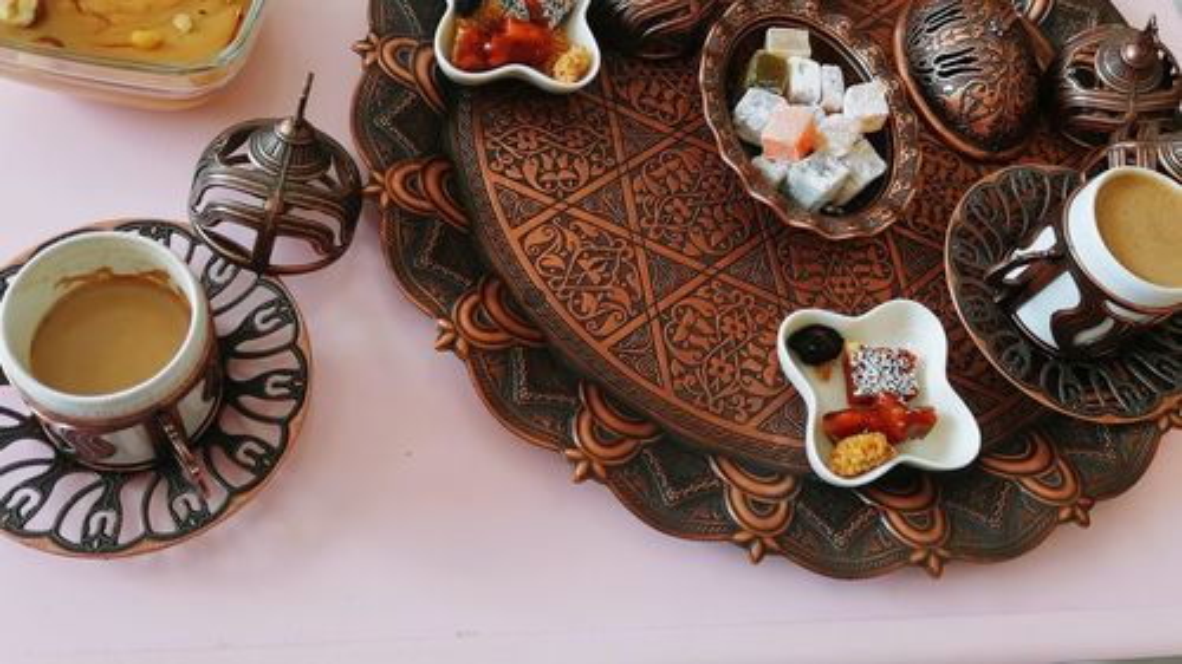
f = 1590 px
How wide does the copper cup lid at column 277, row 194 measure?
1: 7.0 cm
2: 14.4 cm
Answer: 1
Work out which of the flower-shaped white dish at column 932, row 388 and the cup handle at column 183, row 450 is closer to the camera.
1: the cup handle
2: the flower-shaped white dish
Answer: 1
gripper aperture needed for the flower-shaped white dish at column 932, row 388?
1: 7.5 cm
2: 14.4 cm
3: 2.0 cm
4: 3.9 cm
Answer: 1
What's the camera depth reading for the dried fruit piece at column 880, row 421?
1: 57.8 cm
2: 29.1 cm
Answer: 1
check: width of the coffee in cup at column 109, row 334 < 10 cm?
1: Yes
2: No
Answer: 1
Length of the dried fruit piece at column 880, row 421 (longest side)?
1: 4.2 cm
2: 0.9 cm
3: 0.4 cm
4: 2.0 cm
Answer: 1
